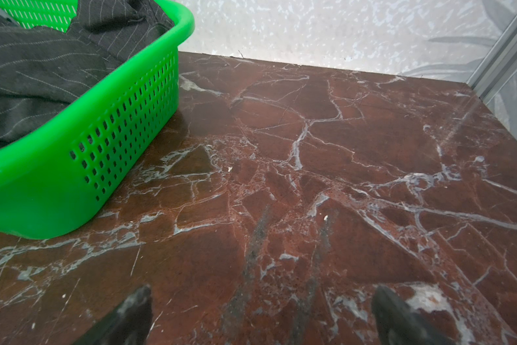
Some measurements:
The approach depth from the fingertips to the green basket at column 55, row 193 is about 6.1 centimeters.
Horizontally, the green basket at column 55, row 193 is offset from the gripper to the left.
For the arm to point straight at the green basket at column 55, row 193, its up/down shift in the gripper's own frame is 1.1 centimeters up.
